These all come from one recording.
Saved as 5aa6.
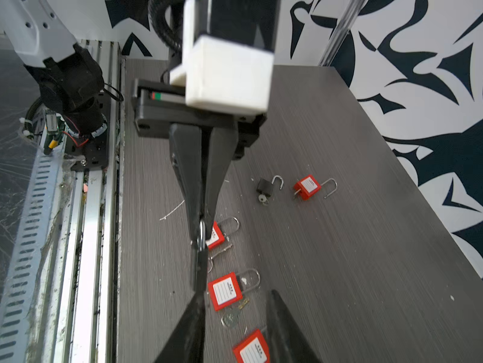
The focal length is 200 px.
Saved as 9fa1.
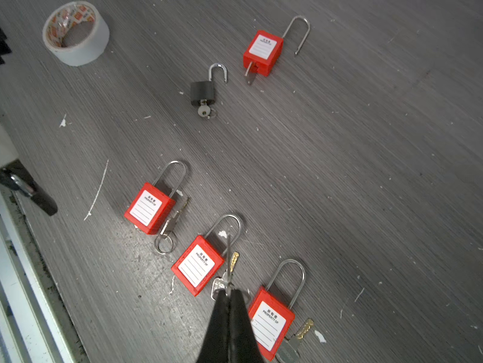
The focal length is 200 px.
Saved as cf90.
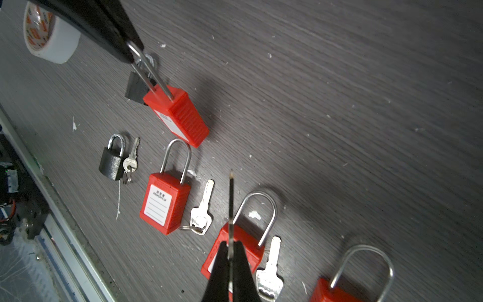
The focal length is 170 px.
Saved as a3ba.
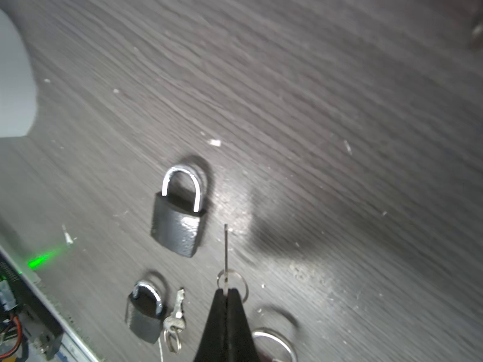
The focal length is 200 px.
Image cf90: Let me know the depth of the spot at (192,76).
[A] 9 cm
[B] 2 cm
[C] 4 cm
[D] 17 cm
[D] 17 cm
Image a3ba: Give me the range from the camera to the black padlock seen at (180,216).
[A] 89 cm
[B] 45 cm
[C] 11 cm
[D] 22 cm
[C] 11 cm
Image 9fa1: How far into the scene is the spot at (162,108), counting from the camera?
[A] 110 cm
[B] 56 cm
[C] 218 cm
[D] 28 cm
[D] 28 cm
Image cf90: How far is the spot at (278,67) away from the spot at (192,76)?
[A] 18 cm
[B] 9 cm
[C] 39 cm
[B] 9 cm
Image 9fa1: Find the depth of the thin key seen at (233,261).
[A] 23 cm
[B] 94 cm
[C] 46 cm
[A] 23 cm
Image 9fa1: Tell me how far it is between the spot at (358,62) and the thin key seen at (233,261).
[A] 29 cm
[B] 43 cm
[A] 29 cm
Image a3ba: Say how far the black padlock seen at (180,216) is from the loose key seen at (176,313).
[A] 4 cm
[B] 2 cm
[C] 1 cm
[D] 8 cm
[D] 8 cm
